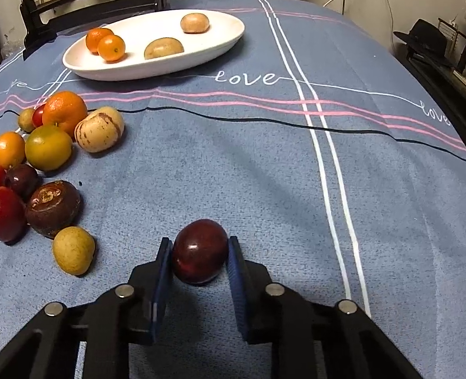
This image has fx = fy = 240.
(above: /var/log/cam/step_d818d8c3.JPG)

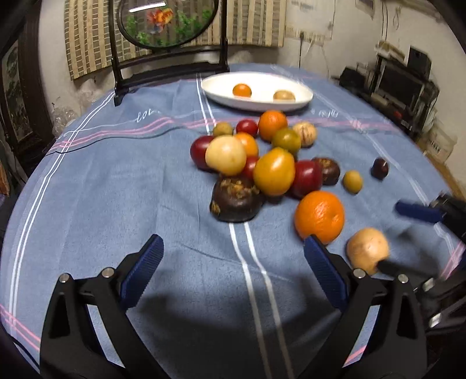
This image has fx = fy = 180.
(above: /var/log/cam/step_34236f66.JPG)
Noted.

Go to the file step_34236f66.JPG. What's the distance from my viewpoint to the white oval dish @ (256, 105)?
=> Approximately 28.5 cm
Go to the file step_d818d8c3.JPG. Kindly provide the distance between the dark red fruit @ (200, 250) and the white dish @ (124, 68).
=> Approximately 19.4 cm
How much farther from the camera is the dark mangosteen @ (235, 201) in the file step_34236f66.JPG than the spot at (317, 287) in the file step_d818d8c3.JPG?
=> 3.5 cm
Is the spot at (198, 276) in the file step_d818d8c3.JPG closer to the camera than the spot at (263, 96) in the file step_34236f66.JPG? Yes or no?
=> Yes
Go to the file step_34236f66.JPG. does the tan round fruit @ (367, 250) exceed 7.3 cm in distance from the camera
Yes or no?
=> Yes
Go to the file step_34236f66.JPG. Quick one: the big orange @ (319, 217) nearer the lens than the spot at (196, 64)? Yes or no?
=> Yes
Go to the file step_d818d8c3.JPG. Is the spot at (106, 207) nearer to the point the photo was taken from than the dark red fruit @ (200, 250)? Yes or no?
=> No
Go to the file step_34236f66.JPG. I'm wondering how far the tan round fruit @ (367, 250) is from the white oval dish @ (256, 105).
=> Approximately 26.9 cm
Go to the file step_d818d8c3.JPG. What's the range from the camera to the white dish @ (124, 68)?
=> Approximately 19.9 cm
